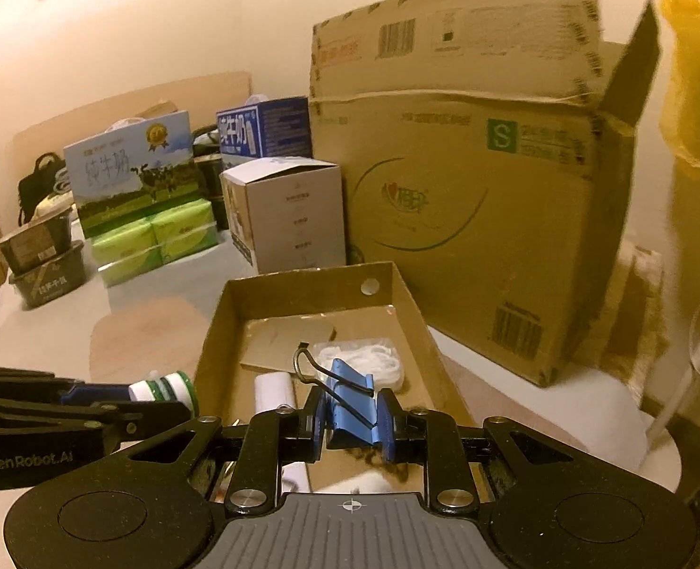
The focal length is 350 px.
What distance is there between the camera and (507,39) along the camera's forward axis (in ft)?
0.740

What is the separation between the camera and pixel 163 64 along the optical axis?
139.0cm

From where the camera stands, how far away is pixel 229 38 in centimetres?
154.2

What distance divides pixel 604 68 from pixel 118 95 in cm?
189.2

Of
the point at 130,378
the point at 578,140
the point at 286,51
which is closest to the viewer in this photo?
the point at 578,140

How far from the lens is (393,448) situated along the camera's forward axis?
0.088m

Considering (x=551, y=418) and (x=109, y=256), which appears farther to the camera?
(x=109, y=256)

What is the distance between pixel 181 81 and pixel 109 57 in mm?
449

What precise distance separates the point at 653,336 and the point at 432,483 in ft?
1.690

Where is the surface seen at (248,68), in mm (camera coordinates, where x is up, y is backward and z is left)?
(1232, -1667, 569)

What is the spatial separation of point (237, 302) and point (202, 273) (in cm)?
21.0

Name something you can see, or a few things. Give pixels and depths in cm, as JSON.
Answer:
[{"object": "blue binder clip", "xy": [350, 403], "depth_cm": 11.9}, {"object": "bottle", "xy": [173, 389], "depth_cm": 15.8}]

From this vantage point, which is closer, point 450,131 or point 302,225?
point 450,131

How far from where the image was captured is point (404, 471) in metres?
0.256

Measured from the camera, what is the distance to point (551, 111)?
8.72 inches

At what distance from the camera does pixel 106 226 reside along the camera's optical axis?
23.31 inches

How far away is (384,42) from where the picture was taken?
1.078ft

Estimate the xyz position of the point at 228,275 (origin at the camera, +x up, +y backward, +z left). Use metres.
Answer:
(0.017, -0.583, 0.209)
